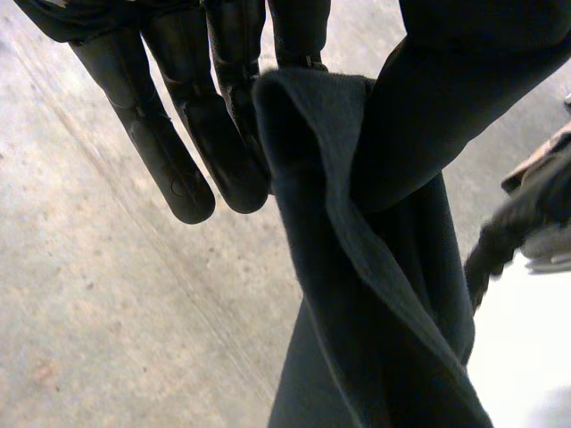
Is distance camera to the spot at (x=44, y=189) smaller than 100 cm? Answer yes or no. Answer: yes
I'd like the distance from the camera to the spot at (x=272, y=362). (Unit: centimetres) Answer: That's 64.5 cm.
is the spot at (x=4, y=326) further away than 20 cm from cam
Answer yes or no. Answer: yes
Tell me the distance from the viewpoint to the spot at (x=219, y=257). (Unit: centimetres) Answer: Estimated at 69.7 cm.
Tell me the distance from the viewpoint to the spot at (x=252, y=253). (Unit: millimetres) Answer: The spot at (x=252, y=253) sits about 723 mm away.
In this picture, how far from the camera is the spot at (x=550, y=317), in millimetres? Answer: That's 496 mm.
